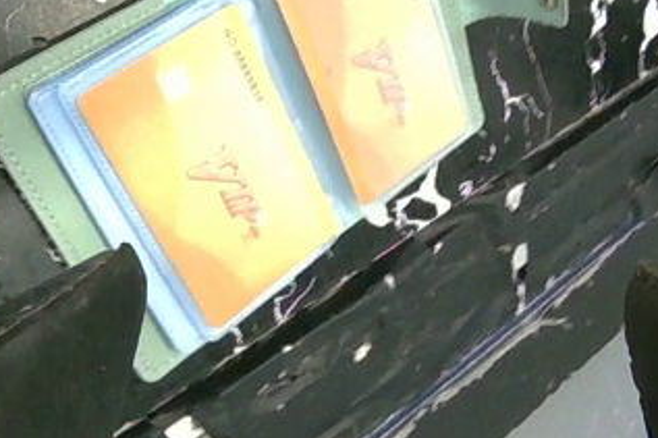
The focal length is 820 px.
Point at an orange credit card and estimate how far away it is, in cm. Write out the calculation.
Position in the image: (189, 123)
Opposite edges: (143, 215), (293, 126)
Size in pixels = √((293 - 143)² + (215 - 126)²) = 174 px
Physical size ≈ 5.3 cm
Distance = focal length · physical size / size in pixels = 820 · 5.3 / 174 = 25.0 cm
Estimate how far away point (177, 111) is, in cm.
23.0
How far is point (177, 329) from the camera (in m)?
0.25
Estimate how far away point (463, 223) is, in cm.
33.7
